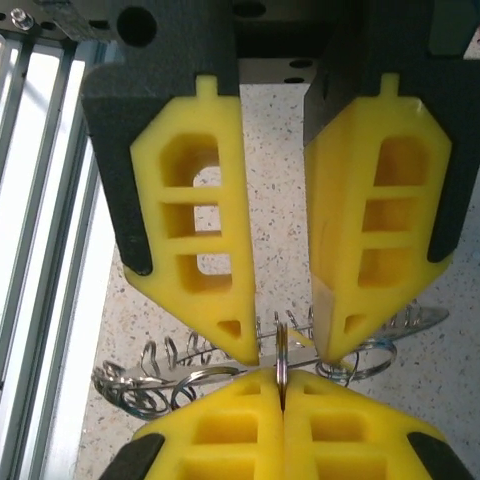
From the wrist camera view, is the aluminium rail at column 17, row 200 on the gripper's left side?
yes
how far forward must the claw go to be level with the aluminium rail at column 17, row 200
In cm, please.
19.4
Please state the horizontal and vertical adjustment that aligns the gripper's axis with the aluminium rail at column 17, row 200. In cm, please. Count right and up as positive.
[-18.9, -2.3]
